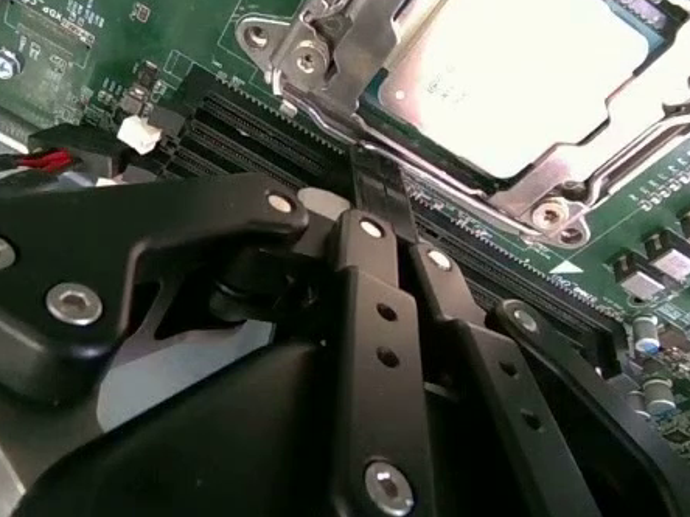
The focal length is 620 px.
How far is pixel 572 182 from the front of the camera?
148 mm

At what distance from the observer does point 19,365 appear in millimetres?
67

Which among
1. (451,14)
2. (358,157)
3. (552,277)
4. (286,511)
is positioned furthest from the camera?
(552,277)

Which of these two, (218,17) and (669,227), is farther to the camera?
(669,227)

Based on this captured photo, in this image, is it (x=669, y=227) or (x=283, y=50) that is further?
(x=669, y=227)

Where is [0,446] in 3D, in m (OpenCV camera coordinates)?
(-0.036, 0.020, 0.064)

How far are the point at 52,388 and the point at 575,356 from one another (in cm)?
8.9

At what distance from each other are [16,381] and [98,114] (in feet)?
0.358

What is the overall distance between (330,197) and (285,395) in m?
0.059

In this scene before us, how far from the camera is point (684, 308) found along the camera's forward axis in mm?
175

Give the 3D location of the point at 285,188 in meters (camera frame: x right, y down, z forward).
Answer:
(-0.012, -0.014, 0.118)

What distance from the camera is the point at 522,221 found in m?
0.158

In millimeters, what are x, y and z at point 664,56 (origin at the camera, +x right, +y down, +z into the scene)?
(62, -39, 118)

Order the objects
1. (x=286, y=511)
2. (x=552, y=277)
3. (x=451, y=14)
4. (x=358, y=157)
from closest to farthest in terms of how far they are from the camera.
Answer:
1. (x=286, y=511)
2. (x=451, y=14)
3. (x=358, y=157)
4. (x=552, y=277)

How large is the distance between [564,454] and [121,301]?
5.9cm

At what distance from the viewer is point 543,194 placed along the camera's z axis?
0.482 feet

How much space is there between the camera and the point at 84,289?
7.4cm

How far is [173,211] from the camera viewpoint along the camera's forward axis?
9.4 cm

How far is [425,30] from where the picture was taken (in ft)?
0.397

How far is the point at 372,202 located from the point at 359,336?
0.168ft

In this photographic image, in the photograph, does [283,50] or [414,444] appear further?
[283,50]

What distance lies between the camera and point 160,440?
6.6 centimetres

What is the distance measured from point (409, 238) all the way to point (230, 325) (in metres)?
0.040
